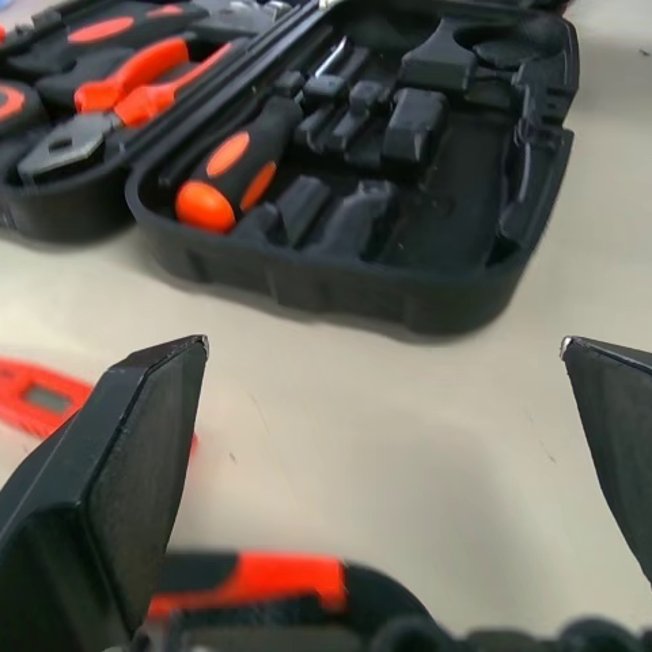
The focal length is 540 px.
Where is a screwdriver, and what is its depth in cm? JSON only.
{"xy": [230, 179], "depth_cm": 18.9}
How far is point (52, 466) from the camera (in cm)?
6.1
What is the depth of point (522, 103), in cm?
23.7
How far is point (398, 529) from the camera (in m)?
0.122
